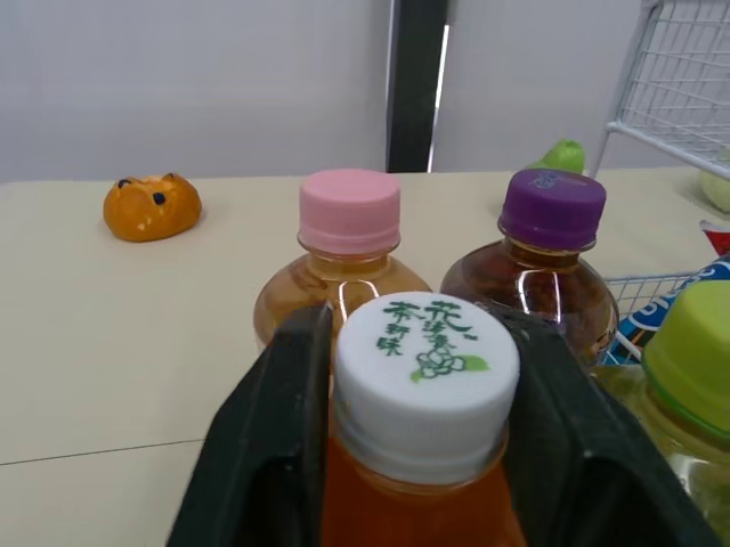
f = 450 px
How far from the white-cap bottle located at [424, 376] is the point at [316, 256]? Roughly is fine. 64mm
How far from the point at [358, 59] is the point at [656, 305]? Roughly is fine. 566mm
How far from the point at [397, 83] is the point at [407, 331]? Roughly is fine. 675mm
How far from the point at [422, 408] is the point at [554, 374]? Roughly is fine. 23mm
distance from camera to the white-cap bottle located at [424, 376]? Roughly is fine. 69mm
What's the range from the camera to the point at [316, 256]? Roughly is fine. 125mm
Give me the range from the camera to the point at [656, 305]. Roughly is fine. 232mm
